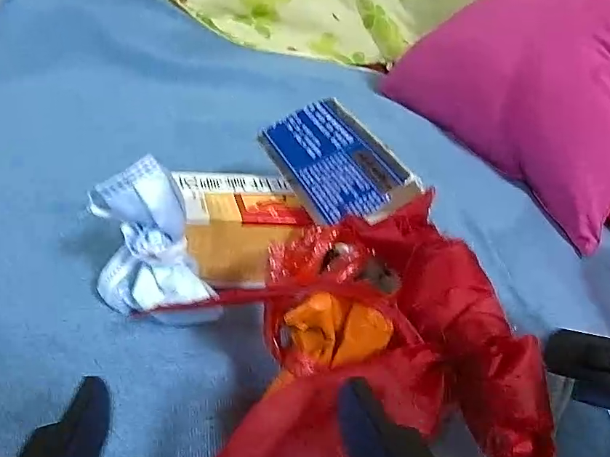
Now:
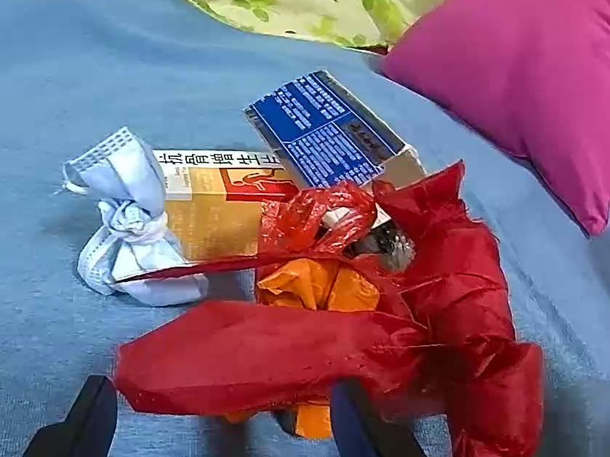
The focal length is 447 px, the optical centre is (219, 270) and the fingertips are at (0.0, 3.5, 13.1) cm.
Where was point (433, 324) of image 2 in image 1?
[441, 339]
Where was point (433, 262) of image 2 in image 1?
[425, 282]
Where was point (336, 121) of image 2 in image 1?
[345, 150]
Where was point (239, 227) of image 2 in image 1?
[254, 251]
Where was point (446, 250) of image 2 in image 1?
[435, 270]
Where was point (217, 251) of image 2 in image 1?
[233, 273]
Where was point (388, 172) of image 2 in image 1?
[393, 201]
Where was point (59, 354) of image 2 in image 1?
[82, 370]
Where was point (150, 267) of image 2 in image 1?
[170, 289]
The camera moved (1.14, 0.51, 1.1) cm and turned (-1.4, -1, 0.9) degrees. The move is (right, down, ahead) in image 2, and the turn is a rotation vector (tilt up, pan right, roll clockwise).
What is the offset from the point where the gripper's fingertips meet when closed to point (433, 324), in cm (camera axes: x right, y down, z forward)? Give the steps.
Match in image 1: (441, 339)
Lens distortion: too large to triangulate
Depth ≈ 12.8 cm
Right of the camera ≈ 6.7 cm
Down from the camera ≈ 1.7 cm
From the fingertips = (right, down, depth) - fingertips = (6.7, 1.7, 12.8) - (0.0, 3.5, 13.1) = (6.7, -1.8, -0.3) cm
Between the fingers? no
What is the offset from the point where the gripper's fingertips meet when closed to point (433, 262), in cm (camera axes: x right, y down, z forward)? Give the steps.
Match in image 1: (425, 282)
Lens distortion: too large to triangulate
Depth ≈ 13.6 cm
Right of the camera ≈ 7.1 cm
Down from the camera ≈ -0.3 cm
From the fingertips = (right, down, depth) - fingertips = (7.1, -0.3, 13.6) - (0.0, 3.5, 13.1) = (7.1, -3.8, 0.5) cm
Between the fingers? no
